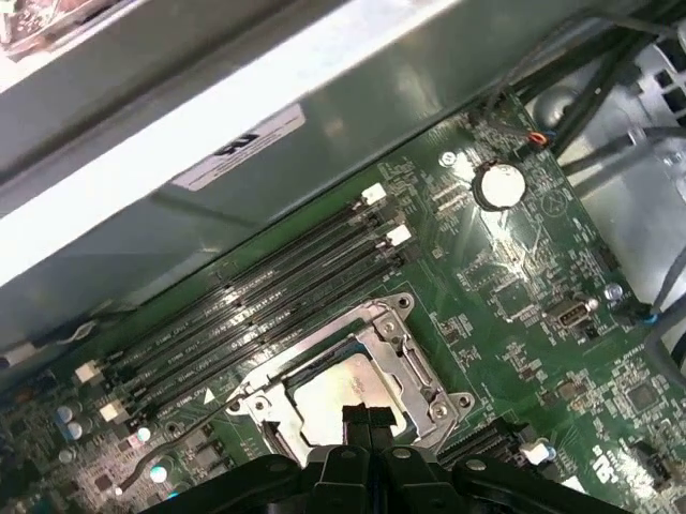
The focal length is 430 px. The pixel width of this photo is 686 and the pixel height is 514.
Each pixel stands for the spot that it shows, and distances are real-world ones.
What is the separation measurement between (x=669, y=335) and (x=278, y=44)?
249 millimetres

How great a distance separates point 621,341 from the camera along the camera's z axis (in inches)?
8.06

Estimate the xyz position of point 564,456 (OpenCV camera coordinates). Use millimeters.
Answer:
(109, 96, 206)

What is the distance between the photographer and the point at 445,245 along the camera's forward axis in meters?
0.20

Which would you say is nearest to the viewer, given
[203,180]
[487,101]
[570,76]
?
[203,180]

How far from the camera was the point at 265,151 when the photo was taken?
0.334 feet

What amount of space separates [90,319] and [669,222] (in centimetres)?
28.4

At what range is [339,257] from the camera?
0.656ft

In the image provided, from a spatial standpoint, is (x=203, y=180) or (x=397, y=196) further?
(x=397, y=196)

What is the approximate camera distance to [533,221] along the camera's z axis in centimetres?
20.3

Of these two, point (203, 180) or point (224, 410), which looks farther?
point (224, 410)

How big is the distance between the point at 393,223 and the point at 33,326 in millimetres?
145

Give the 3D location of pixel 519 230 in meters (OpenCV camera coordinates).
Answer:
(0.085, -0.015, 0.203)

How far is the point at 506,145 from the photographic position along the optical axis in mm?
201

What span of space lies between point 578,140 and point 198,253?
19.6 centimetres

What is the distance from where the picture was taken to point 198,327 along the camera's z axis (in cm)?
20.2

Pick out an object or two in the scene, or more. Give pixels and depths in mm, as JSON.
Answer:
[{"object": "cpu", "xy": [322, 398], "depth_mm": 197}]

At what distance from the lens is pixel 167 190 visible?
0.287 ft
